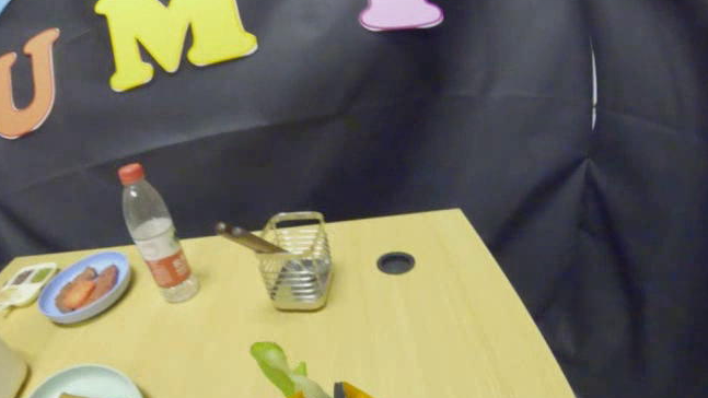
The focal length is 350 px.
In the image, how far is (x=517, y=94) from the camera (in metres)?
0.696

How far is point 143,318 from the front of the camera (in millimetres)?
430

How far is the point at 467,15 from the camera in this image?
0.625m

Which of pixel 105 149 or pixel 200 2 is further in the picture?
pixel 105 149

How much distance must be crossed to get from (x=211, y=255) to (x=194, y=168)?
0.811 ft

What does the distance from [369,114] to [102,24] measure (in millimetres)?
701

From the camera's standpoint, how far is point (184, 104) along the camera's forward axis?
2.227ft

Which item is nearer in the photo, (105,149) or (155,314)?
(155,314)

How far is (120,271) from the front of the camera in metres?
0.537

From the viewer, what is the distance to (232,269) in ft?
1.822

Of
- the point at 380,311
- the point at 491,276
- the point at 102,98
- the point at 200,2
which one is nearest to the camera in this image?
the point at 380,311

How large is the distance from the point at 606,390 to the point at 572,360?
174 millimetres

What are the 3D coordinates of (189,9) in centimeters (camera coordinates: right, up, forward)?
(-34.1, 48.6, 59.0)

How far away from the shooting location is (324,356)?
1.143 feet

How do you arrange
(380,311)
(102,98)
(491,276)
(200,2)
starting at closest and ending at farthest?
(380,311)
(491,276)
(200,2)
(102,98)

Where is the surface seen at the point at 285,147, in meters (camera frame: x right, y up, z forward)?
(-0.144, 0.128, 0.732)

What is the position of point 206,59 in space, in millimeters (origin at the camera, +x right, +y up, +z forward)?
(-306, 350, 648)

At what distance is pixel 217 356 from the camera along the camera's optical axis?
1.164 feet

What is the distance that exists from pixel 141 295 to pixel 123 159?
0.411m

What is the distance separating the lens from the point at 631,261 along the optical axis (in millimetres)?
570

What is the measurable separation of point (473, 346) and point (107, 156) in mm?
860

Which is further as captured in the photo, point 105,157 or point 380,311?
point 105,157

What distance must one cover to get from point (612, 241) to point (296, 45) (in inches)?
32.94
